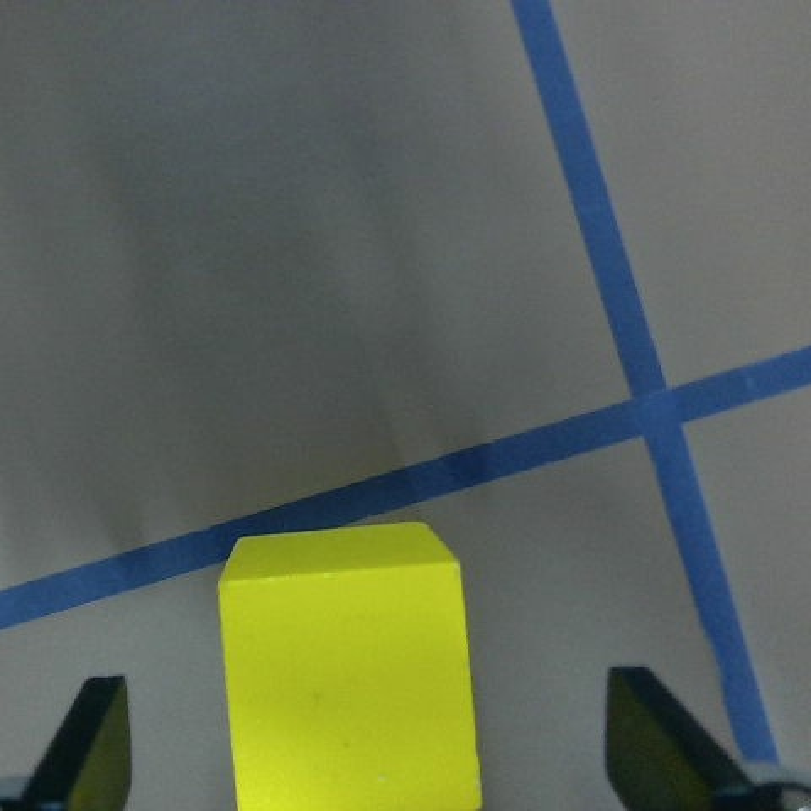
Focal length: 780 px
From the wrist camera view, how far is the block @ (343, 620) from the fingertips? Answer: approx. 15 millimetres
